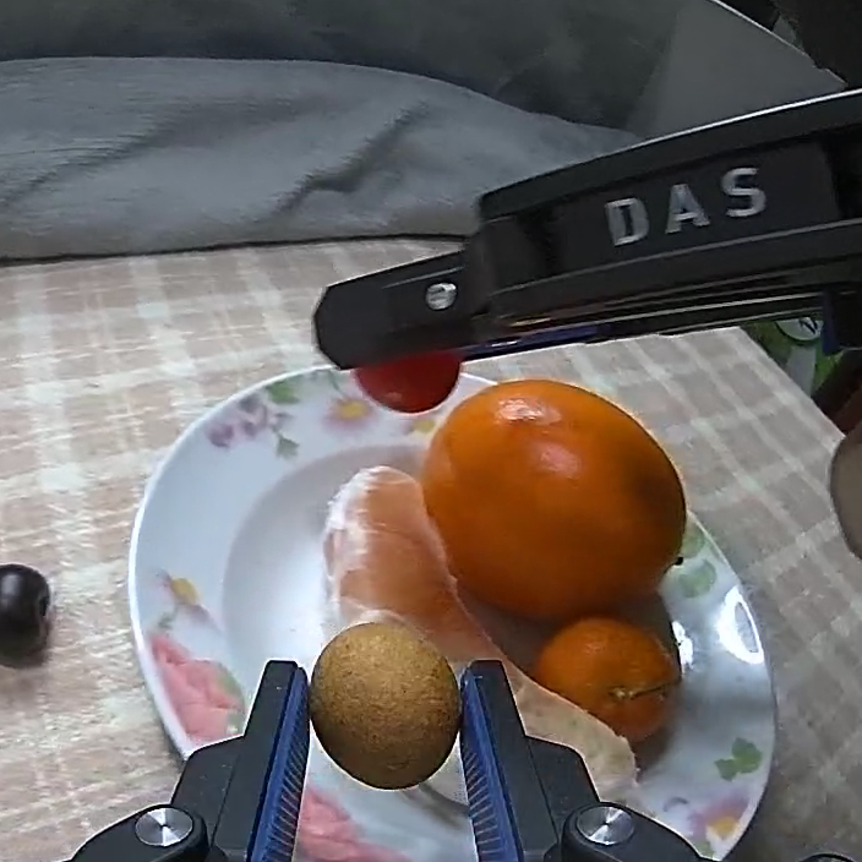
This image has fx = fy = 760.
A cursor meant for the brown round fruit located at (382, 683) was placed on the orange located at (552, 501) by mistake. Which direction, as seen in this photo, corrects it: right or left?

left

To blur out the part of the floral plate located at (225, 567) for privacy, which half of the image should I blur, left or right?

left

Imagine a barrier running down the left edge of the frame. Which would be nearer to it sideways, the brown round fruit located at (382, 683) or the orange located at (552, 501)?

the brown round fruit

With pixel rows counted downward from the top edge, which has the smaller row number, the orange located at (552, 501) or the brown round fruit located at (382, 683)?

the orange

